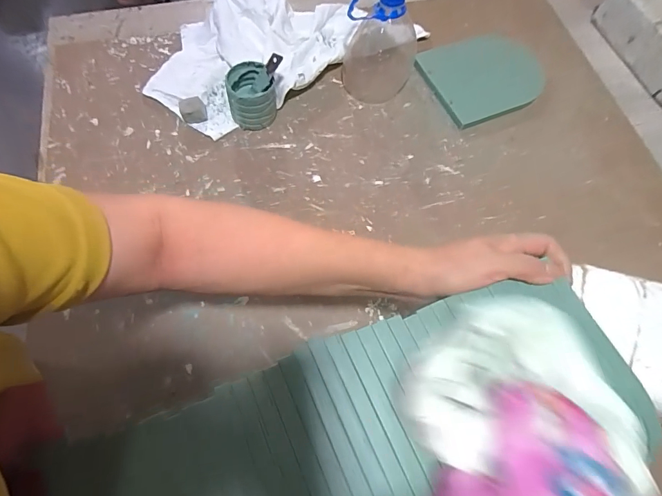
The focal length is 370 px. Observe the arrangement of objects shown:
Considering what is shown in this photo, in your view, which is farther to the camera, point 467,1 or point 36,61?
point 36,61

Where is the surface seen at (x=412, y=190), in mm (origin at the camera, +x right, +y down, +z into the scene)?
(106, -77, 510)

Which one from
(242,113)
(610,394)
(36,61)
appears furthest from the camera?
(36,61)

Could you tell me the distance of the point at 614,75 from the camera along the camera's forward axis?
63.3 centimetres

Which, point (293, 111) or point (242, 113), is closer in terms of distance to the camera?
point (242, 113)

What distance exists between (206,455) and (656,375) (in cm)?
35.7

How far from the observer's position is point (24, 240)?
19.6 cm

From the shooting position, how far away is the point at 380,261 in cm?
30.3

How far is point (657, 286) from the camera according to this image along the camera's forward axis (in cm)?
36.5

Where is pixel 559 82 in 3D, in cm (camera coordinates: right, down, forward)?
(34.2, -25.0, 59.8)

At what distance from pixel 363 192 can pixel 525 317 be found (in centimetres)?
27.9

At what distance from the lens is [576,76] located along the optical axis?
604mm

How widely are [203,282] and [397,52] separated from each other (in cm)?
49.8

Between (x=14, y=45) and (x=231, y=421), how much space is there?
284.4 cm

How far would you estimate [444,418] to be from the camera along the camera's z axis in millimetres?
240

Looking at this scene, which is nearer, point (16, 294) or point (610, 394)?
point (16, 294)

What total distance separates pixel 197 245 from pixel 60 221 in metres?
0.088

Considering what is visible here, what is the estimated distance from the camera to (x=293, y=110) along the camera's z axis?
55.2 centimetres

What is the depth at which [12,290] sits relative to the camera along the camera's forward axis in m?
0.193

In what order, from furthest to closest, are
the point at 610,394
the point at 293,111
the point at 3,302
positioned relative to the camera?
the point at 293,111 → the point at 610,394 → the point at 3,302

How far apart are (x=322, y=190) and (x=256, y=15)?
0.287 metres

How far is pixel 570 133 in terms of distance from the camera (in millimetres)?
562

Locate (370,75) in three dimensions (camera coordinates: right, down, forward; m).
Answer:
(0.058, -0.264, 0.579)
